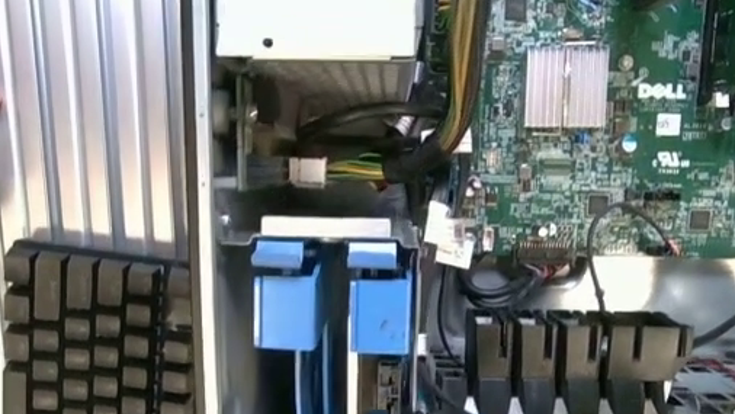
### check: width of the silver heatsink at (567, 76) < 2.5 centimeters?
No.

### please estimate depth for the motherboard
The motherboard sits about 32 centimeters away.

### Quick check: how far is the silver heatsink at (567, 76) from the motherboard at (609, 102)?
approx 3 centimeters

